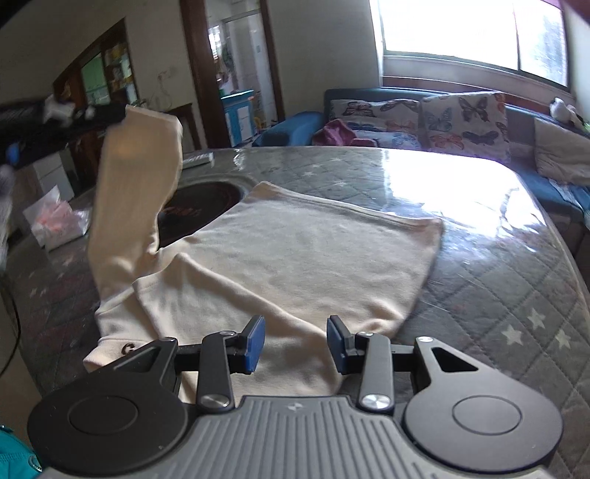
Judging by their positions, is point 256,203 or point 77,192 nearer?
point 256,203

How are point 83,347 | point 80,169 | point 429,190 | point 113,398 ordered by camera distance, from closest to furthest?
point 113,398, point 83,347, point 429,190, point 80,169

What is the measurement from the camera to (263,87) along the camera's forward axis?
12.027 ft

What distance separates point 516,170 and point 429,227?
156.5 cm

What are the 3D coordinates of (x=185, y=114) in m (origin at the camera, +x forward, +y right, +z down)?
(2.177, -1.048, -1.315)

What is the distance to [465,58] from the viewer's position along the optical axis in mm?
1657

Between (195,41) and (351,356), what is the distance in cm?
265.2

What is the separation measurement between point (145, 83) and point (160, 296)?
9.519 feet

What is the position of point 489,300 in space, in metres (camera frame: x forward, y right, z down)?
(0.206, 0.179, 0.043)

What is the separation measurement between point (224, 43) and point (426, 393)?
4.20 meters

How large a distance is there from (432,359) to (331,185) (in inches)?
15.28

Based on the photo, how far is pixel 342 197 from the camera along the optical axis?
1.290ft

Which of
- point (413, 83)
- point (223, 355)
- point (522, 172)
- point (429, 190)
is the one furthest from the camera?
point (413, 83)

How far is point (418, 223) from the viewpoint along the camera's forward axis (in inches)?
12.35

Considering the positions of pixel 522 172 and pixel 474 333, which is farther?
pixel 522 172

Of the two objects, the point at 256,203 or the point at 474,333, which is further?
the point at 256,203

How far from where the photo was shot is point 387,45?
6.199ft

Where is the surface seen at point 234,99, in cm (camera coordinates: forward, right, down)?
(273.4, -71.9, -178.2)

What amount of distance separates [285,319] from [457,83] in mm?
2587

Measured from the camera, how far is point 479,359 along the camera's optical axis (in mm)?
164

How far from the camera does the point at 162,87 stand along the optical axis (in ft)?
6.79

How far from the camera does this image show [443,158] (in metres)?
0.50

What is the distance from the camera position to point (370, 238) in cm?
30.7
